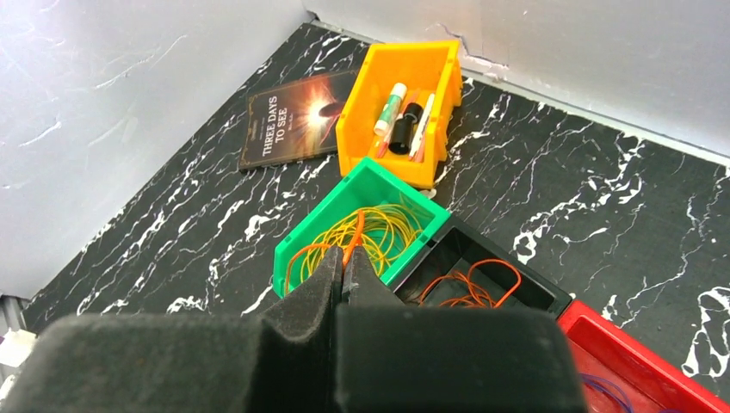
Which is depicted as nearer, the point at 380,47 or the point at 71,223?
the point at 380,47

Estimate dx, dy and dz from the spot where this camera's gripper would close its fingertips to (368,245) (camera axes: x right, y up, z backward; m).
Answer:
(0.011, -0.021, -0.264)

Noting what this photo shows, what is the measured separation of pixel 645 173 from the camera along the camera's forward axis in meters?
0.385

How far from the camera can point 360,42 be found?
63.3 cm

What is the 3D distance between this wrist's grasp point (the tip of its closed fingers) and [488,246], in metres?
0.208

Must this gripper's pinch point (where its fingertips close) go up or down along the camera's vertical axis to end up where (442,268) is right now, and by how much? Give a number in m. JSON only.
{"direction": "down", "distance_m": 0.042}

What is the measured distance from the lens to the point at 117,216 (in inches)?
24.87

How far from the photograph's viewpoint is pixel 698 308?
319mm

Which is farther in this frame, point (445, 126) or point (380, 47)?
point (380, 47)

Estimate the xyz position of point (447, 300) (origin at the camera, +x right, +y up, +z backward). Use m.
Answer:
(0.084, -0.094, -0.386)

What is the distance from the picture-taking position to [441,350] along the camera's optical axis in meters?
0.031

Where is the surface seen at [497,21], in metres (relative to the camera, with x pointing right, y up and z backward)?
(0.161, 0.230, -0.452)

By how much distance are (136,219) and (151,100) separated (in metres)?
0.203

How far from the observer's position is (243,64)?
692 millimetres

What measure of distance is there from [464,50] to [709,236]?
0.358 meters

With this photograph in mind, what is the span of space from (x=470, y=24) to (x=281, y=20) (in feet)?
1.304

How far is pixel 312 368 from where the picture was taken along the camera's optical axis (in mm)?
51

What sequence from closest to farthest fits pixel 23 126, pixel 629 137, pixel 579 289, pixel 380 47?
1. pixel 579 289
2. pixel 629 137
3. pixel 380 47
4. pixel 23 126

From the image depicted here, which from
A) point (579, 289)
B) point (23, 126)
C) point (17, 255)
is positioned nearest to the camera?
point (579, 289)

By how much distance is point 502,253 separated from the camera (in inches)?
12.48

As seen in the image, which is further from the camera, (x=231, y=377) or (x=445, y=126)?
(x=445, y=126)

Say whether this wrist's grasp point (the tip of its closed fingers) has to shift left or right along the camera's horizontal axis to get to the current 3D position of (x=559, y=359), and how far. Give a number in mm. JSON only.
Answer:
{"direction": "right", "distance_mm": 24}

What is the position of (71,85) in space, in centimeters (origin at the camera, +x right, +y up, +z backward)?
(-43.2, 18.3, -54.1)

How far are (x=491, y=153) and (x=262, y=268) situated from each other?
0.322 m

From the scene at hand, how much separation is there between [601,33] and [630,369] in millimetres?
318

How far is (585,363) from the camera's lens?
32.1 cm

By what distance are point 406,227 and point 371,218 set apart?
42 millimetres
